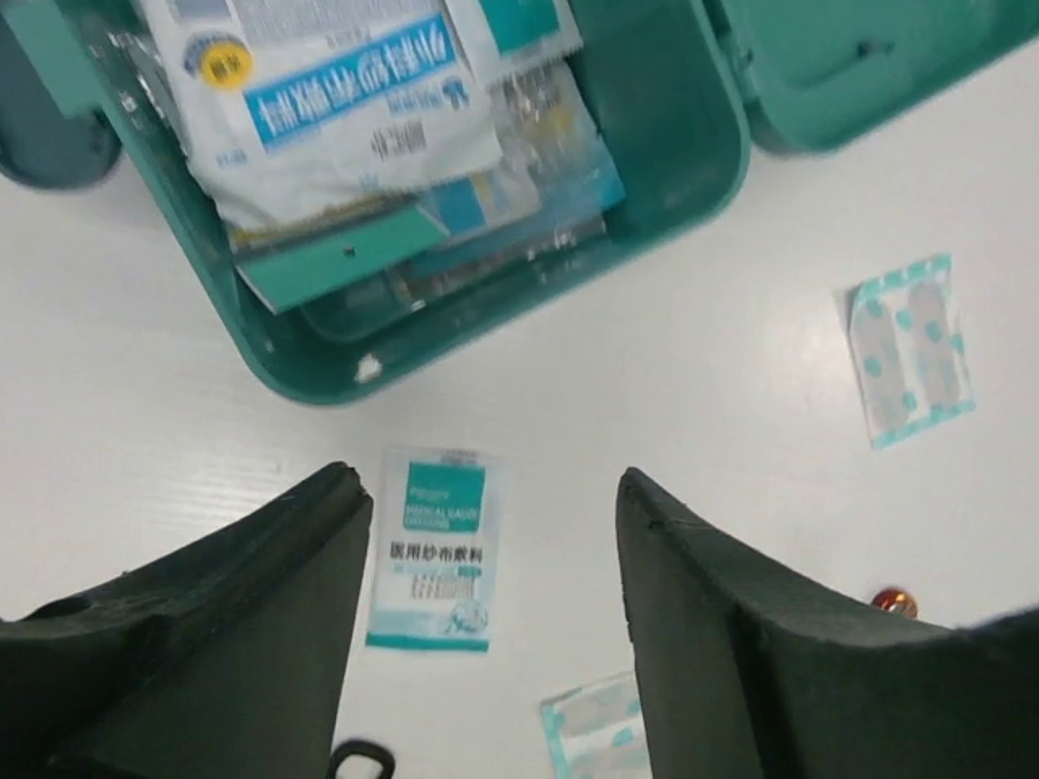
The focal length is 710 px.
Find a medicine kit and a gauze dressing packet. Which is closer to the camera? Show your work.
Medicine kit: pixel (710, 77), depth ≈ 20.4 cm
Gauze dressing packet: pixel (437, 523), depth ≈ 33.2 cm
Compare the depths: 20.4 < 33.2
Closer to the camera: medicine kit
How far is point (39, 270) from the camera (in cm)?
28.4
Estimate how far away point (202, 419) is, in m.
0.305
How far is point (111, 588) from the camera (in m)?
0.084
